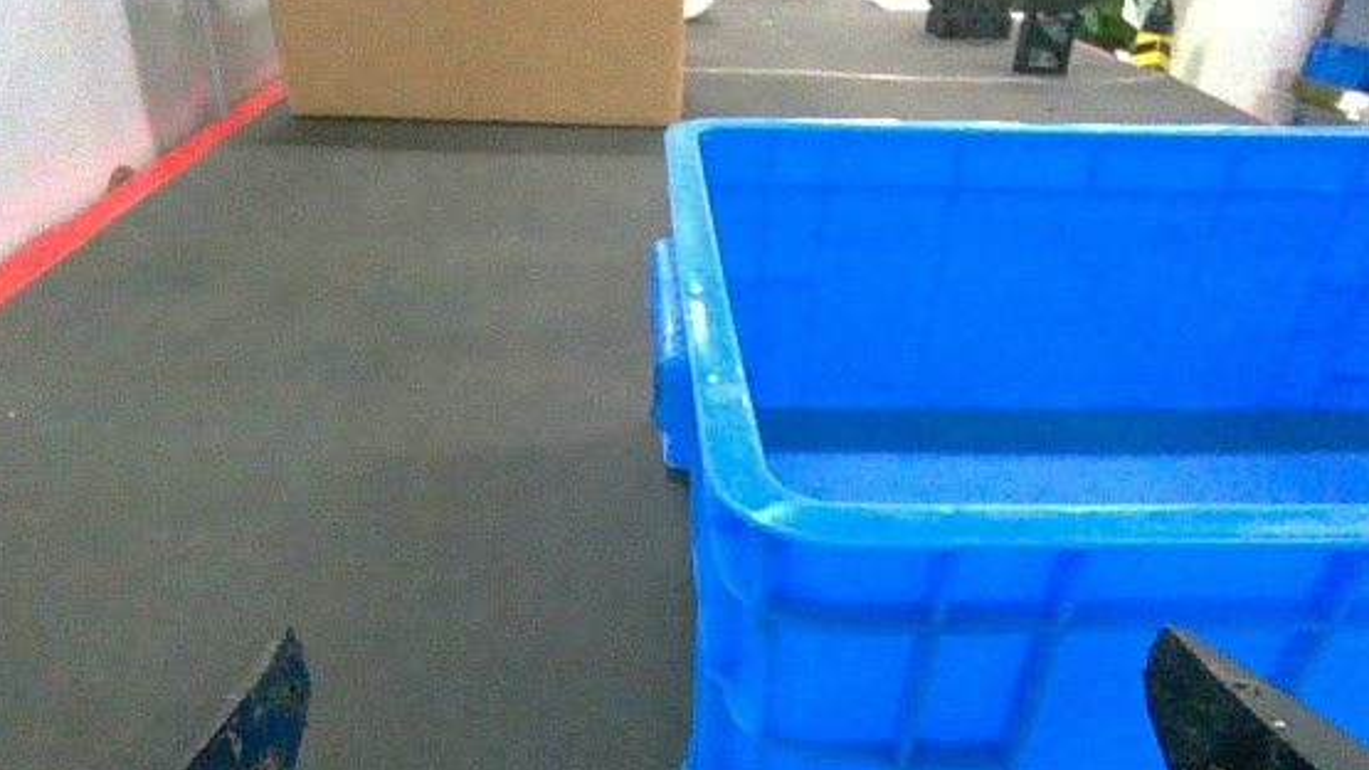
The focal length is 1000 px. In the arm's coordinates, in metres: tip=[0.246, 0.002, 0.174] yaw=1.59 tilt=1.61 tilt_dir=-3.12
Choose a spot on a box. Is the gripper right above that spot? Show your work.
Box: at (1019, 573)
Where the gripper would land: below the image
Error right in the image ~ 0.075 m
Error up in the image ~ 0.104 m
Image right, in the arm's axes = (cos(yaw), sin(yaw)) = (cos(1.59), sin(1.59)) = (-0.019, 1.000)
Image up, in the arm's axes = (-sin(yaw), cos(yaw)) = (-1.000, -0.019)
Move = error right * image right + error up * image up = 0.075 * (-0.019, 1.000) + 0.104 * (-1.000, -0.019) = (-0.105, 0.073) m
New position = tip + move = (0.246, 0.002) + (-0.105, 0.073) = (0.141, 0.075) m
Distance to move = sqrt((-0.105)**2 + 0.073**2) = 0.128 m
Lined up (within 0.02 m)? 0.128 >= 0.02, so no
